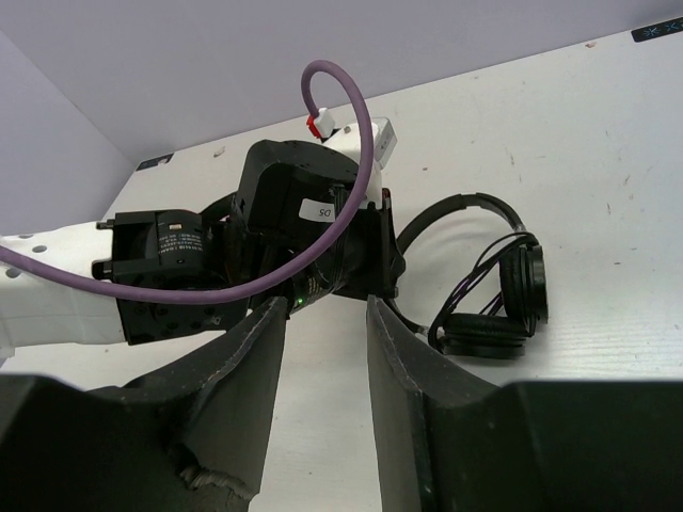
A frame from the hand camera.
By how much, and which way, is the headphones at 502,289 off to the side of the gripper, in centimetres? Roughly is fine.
My estimate is 14 cm right.
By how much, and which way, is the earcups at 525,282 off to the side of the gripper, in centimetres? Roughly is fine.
My estimate is 16 cm right.
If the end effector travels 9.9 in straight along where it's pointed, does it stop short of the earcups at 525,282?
No.
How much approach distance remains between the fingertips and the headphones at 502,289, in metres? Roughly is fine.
Something like 0.13 m.
